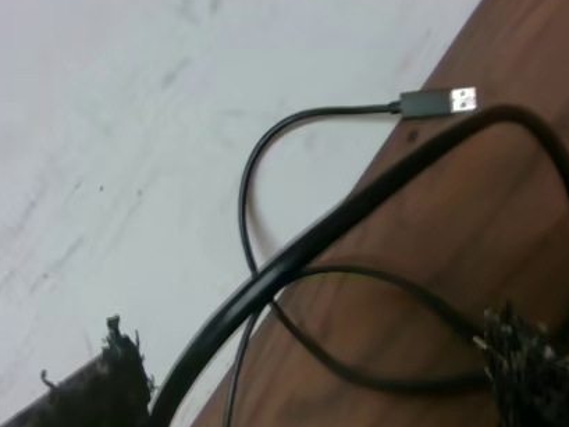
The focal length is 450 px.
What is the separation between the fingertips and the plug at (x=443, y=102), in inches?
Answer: approx 8.8 inches
